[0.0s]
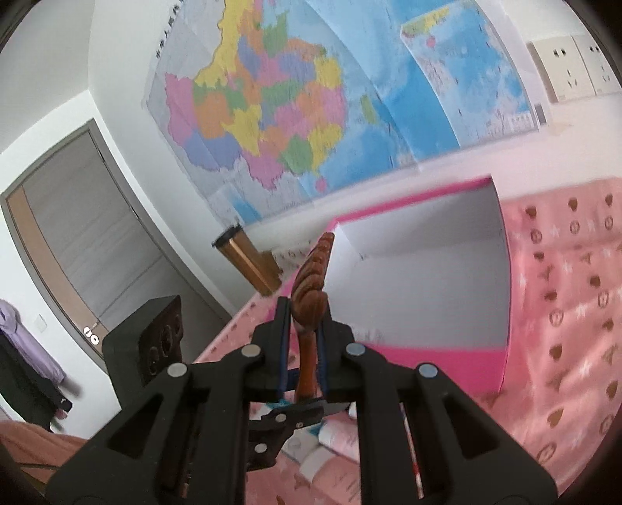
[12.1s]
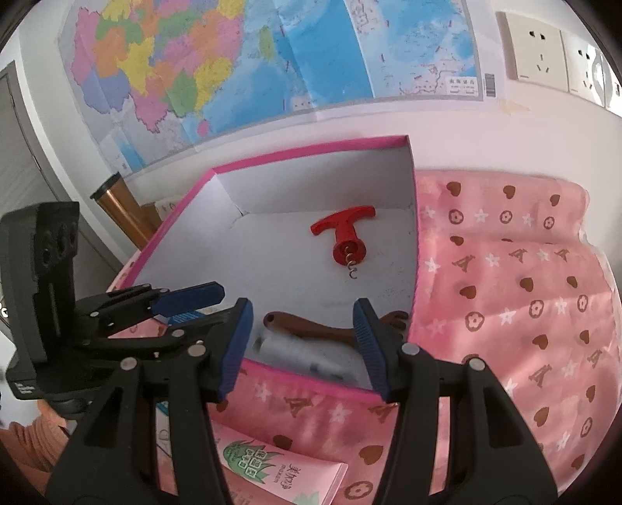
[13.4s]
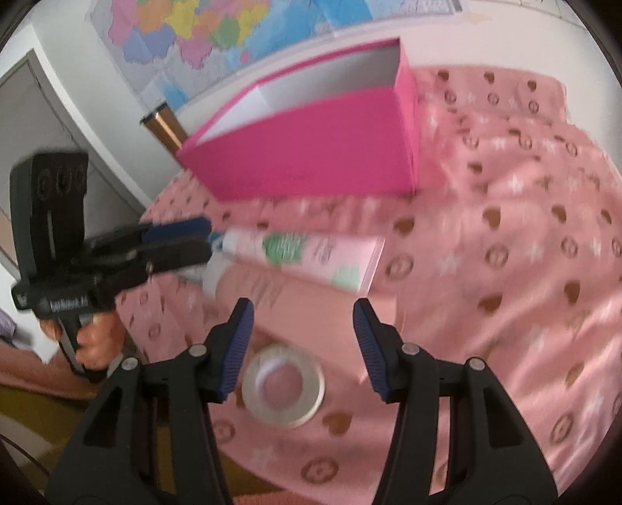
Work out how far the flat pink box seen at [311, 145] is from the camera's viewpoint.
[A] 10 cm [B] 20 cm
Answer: B
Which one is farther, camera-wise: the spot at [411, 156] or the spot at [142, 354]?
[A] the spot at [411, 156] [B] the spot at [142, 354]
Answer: B
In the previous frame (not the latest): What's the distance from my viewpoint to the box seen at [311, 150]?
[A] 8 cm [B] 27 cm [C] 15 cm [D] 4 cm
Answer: B
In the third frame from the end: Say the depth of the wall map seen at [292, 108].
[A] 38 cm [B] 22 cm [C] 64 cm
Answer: A
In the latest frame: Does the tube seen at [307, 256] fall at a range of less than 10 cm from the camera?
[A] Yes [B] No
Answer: B
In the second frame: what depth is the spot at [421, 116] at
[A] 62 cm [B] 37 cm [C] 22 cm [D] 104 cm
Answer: C
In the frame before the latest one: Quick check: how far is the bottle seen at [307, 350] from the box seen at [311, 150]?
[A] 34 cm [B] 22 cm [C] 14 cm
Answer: B
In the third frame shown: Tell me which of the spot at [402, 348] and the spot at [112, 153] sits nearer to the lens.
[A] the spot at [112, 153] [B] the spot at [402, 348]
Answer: B
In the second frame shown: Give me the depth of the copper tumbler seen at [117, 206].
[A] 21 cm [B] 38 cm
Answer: B
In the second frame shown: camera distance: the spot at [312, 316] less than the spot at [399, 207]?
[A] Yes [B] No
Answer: A
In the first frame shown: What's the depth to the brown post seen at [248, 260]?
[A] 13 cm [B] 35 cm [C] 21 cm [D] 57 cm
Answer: D
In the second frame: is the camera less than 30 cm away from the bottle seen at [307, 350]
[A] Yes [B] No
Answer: A
